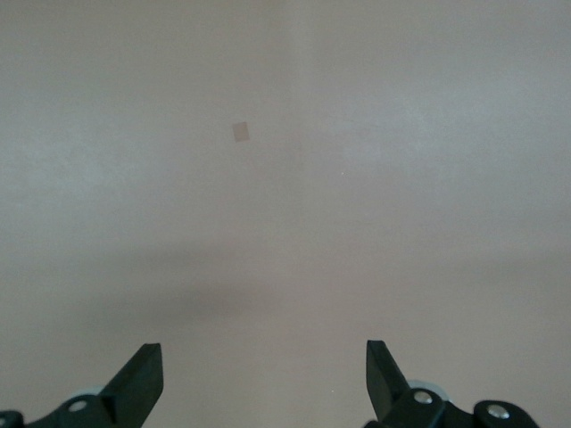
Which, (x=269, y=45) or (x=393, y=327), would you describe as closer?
(x=269, y=45)

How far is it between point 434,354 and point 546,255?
0.251 m

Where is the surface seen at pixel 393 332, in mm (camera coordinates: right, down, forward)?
(181, 197, 594)

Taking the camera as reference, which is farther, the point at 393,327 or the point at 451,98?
the point at 393,327

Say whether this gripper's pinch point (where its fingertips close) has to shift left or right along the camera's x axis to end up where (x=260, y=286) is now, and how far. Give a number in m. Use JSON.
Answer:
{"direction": "left", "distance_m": 0.037}

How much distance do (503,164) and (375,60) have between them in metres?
0.269

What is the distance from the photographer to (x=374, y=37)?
538 millimetres

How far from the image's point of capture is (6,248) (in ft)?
1.898

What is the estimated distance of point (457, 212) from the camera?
56.9 cm

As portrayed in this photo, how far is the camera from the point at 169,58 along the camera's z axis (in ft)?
1.779

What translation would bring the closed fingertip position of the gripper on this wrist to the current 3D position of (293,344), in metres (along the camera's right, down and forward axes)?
(0.019, 0.157, 0.433)

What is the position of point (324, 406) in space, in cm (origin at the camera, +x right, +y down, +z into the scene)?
(6.4, 33.5, 61.1)

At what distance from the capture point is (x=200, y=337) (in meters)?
0.596

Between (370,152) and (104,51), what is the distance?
451 millimetres

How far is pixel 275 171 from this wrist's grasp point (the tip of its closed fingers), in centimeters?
42.2

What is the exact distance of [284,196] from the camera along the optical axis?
1.862 ft

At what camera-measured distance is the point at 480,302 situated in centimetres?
58.7

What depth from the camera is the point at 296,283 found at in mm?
585

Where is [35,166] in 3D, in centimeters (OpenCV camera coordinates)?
(-41.6, -8.5, 56.3)

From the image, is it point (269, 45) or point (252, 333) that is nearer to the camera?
point (269, 45)

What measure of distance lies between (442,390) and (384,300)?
198mm

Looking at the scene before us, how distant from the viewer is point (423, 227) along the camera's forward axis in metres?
0.573

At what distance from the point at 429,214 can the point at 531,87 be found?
0.255m

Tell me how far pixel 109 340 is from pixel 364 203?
497 mm

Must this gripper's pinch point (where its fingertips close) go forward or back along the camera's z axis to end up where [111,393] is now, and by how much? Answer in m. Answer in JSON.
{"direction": "back", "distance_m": 0.050}
